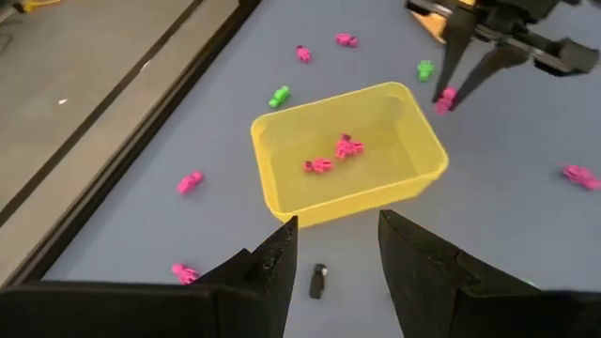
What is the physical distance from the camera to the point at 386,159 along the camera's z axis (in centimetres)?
37.7

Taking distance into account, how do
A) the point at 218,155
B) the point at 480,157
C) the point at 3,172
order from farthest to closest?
the point at 3,172 > the point at 218,155 > the point at 480,157

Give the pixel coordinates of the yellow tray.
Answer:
(347, 155)

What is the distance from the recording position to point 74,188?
4.840ft

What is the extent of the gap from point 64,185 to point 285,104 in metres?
1.571

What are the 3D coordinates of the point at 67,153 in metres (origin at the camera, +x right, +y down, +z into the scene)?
(-1.243, -0.097, 1.585)

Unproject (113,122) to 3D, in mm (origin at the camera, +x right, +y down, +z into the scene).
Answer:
(-1040, -270, 1652)

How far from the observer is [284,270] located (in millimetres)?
75

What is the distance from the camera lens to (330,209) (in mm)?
312

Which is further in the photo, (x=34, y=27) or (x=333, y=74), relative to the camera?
(x=34, y=27)

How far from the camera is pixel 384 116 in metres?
0.395

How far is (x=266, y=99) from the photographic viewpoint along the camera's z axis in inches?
17.71

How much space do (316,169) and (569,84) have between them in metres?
0.361

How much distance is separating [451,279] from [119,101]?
2.023 meters

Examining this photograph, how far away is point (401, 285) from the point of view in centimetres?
8.4

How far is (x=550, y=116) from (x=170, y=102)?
1.696ft

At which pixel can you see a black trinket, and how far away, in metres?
(319, 278), 0.310 metres

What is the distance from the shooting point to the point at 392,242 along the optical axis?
89 millimetres

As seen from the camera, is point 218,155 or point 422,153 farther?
point 218,155
